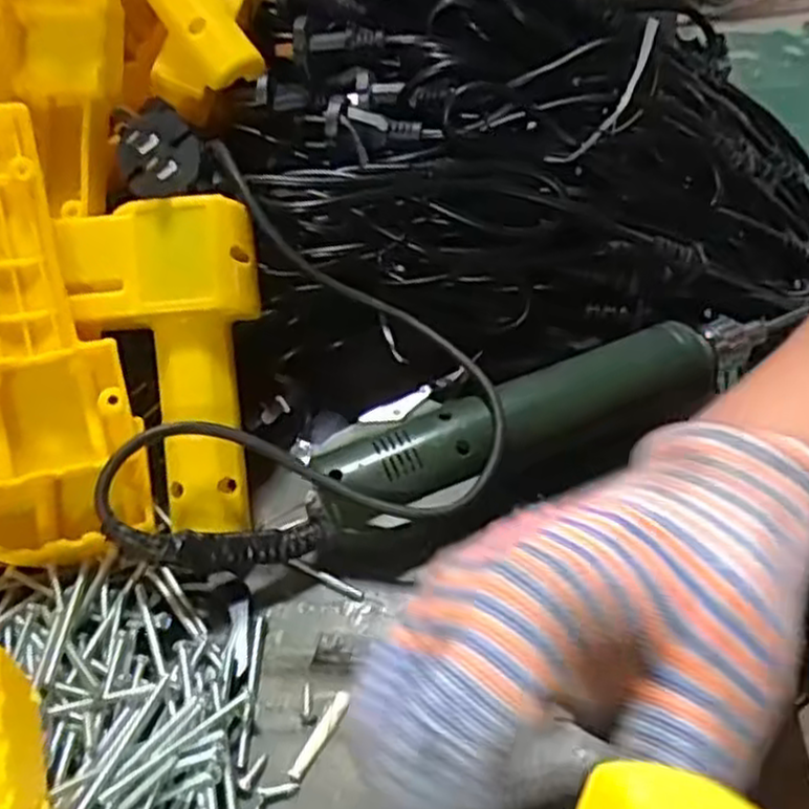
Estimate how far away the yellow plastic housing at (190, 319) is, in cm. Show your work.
Opposite edges: (147, 200), (201, 530)
Actual size ≈ 13.8 cm
Size in pixels = sqrt((201 - 147)^2 + (530 - 200)^2) = 334 px
Focal length ≈ 800 px
Distance = focal length * actual size / size in pixels = 800 * 13.8 / 334 = 33.1 cm
